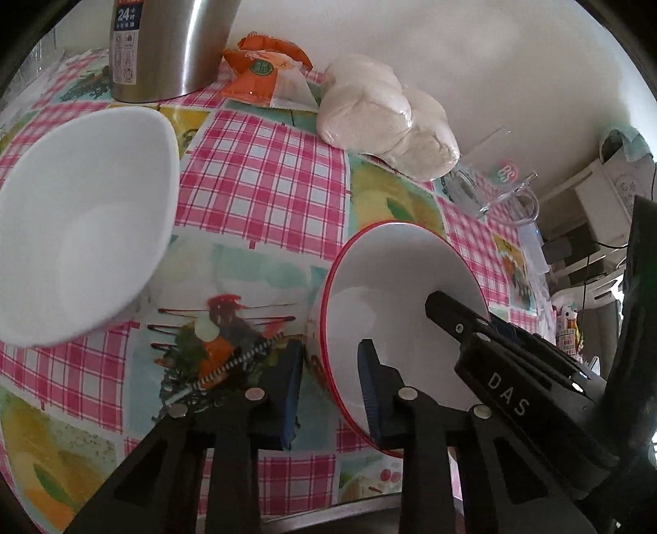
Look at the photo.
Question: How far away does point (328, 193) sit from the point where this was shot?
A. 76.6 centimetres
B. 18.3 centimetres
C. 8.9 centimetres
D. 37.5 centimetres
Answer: B

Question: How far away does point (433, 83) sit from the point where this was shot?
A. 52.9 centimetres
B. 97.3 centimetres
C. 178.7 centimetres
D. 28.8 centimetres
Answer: D

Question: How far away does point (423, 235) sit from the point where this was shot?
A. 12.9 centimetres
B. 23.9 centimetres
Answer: A

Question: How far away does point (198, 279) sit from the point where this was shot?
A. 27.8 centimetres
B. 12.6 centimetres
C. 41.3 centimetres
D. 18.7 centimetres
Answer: B

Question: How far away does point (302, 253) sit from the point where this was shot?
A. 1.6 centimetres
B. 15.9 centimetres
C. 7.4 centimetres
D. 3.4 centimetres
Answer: B

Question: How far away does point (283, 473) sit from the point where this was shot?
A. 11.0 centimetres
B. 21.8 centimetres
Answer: A

